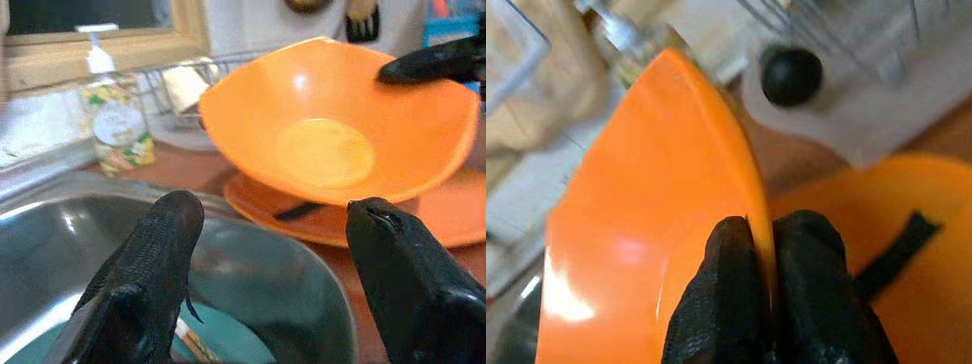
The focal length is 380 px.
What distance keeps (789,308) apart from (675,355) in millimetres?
21

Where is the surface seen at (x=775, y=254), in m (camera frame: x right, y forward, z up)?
(0.010, 0.079, -0.015)

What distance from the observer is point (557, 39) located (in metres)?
0.448

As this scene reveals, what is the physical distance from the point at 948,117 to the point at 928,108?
0.46 inches

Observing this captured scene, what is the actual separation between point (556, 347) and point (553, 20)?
382 millimetres

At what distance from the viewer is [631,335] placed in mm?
206

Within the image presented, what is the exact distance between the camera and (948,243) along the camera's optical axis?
0.548 feet

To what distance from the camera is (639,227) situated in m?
0.215

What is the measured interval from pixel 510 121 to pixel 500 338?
0.972 ft

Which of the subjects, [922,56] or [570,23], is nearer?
[922,56]

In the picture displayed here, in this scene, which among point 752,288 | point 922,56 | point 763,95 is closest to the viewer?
point 752,288

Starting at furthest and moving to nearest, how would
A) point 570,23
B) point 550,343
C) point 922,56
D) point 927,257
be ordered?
point 570,23, point 922,56, point 550,343, point 927,257

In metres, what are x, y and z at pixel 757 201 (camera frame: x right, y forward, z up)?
(0.006, 0.082, -0.004)

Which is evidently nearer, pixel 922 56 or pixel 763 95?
pixel 922 56

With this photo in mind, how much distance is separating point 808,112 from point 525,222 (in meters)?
0.521

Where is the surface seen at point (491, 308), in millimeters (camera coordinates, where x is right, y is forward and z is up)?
(-384, 599, -205)

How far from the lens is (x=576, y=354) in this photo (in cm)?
20.7

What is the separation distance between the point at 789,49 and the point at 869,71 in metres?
0.058

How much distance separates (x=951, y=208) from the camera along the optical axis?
175mm

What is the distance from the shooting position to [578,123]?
0.515m

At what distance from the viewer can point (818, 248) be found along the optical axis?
0.075 metres

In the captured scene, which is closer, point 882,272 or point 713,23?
point 882,272

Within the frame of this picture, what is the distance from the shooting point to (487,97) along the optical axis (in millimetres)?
437
